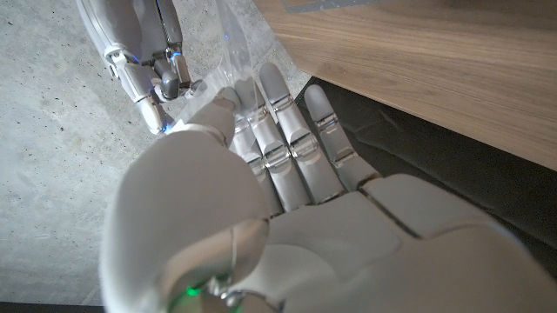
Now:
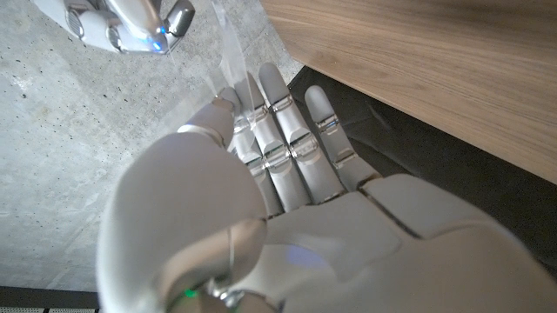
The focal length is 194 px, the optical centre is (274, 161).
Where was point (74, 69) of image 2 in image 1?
[103, 101]
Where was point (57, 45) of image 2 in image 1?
[89, 81]
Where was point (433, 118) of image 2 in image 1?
[447, 121]
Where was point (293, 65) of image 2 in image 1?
[301, 76]
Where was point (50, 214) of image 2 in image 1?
[84, 234]
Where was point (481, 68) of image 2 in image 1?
[491, 74]
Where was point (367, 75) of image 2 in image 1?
[376, 83]
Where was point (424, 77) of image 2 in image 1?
[434, 84]
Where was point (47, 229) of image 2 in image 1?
[81, 248]
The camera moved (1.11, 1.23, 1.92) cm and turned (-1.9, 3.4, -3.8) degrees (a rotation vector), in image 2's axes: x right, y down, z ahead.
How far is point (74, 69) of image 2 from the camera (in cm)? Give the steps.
In image 1: (103, 101)
Lens distortion: small, but non-square pixels can throw off triangulation
Depth ≈ 58.8 cm
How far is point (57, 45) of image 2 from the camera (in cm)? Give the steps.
In image 1: (89, 81)
Lens distortion: small, but non-square pixels can throw off triangulation
Depth ≈ 54.8 cm
